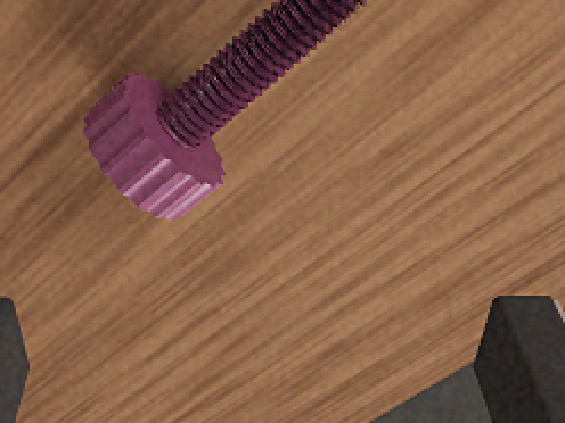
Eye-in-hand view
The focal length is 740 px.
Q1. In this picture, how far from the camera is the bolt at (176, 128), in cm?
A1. Approximately 23.8 centimeters.

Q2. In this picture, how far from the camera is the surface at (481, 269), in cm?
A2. Approximately 33.0 centimeters.

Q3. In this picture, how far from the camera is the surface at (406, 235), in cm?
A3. Approximately 31.5 centimeters.

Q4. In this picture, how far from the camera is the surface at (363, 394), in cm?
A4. Approximately 37.1 centimeters.

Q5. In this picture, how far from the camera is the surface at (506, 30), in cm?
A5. Approximately 26.7 centimeters.

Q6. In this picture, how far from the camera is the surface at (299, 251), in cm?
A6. Approximately 31.4 centimeters.

